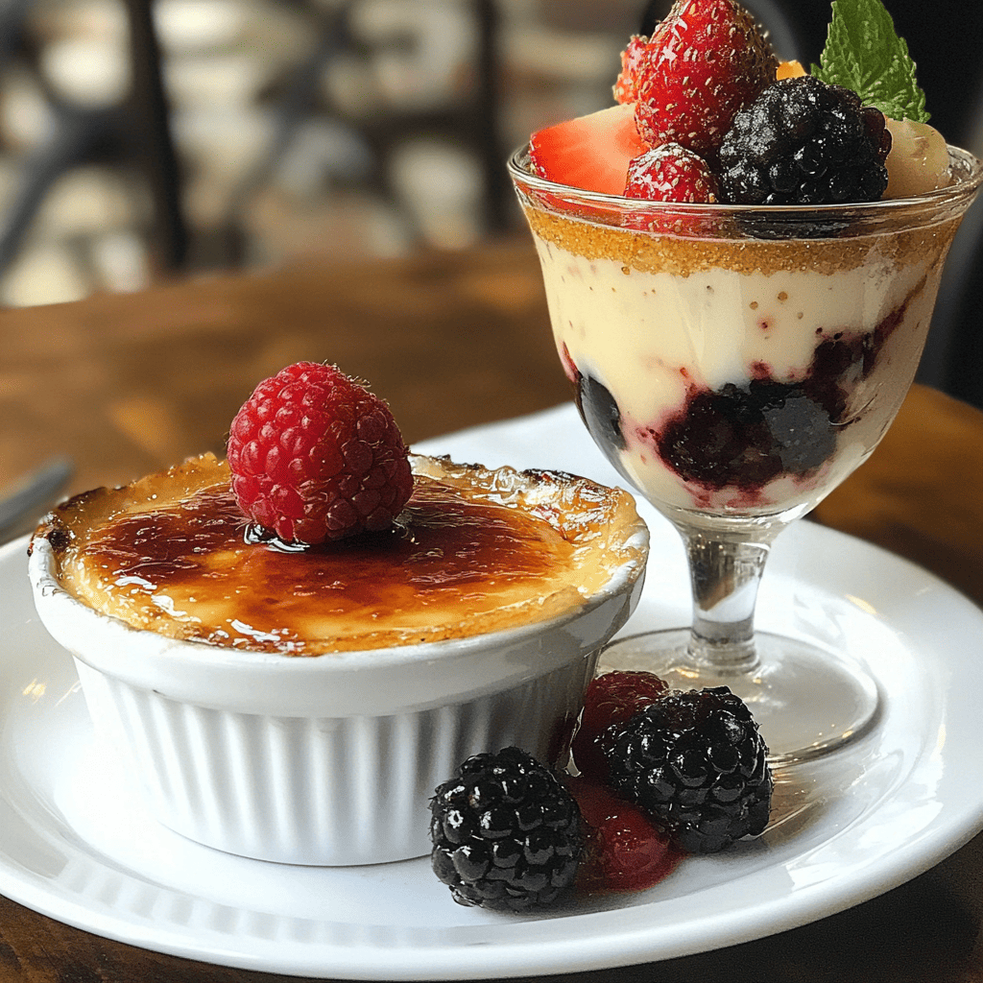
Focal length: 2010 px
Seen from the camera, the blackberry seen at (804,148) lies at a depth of 28.5 centimetres.
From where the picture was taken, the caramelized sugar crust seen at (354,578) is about 29.7 centimetres away.
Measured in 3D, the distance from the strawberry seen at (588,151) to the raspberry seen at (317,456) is 6.6 centimetres.
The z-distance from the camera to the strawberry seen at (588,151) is 31.3 centimetres.
